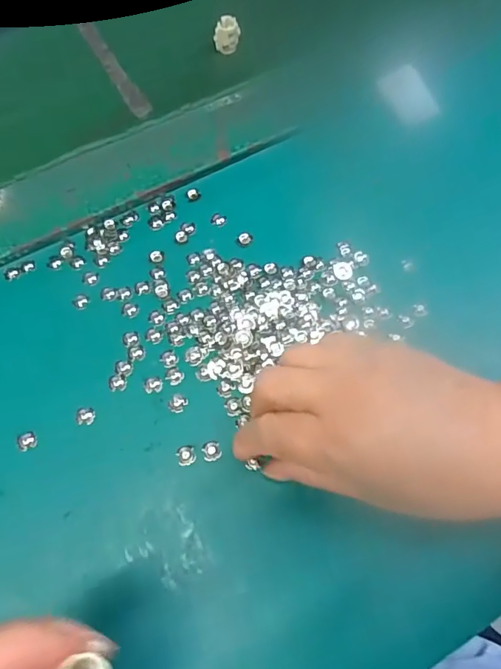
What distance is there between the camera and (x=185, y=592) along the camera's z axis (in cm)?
23.7

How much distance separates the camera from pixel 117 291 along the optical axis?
0.30 metres

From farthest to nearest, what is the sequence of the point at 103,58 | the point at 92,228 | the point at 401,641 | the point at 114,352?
the point at 103,58 → the point at 92,228 → the point at 114,352 → the point at 401,641

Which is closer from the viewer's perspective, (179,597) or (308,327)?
(179,597)

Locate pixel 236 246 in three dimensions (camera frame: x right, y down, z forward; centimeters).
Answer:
(-0.9, -5.7, 31.1)

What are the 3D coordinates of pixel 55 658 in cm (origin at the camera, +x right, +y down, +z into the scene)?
(-5.8, 9.6, 14.4)

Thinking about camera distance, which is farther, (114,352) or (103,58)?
(103,58)

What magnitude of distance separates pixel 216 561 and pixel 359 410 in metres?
0.11

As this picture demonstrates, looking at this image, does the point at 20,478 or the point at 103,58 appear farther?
the point at 103,58

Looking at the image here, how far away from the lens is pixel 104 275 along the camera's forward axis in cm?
30.3

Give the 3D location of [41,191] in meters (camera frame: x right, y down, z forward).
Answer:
(-0.136, -0.093, 0.316)

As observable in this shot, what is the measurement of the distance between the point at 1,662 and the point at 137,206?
0.26 metres

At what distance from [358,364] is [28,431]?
18.1 cm

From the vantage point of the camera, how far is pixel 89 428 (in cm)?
26.6

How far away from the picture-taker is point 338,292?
0.982 ft

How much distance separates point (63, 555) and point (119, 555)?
0.03 m

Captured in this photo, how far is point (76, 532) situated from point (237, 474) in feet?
0.28

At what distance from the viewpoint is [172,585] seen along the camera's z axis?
0.24 metres

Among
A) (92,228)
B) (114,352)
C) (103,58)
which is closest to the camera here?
(114,352)

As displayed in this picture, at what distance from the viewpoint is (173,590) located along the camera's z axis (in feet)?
0.78

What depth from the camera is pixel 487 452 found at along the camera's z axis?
0.19 meters

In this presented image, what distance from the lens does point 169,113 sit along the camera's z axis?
35.2 centimetres

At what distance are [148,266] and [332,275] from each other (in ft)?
0.38
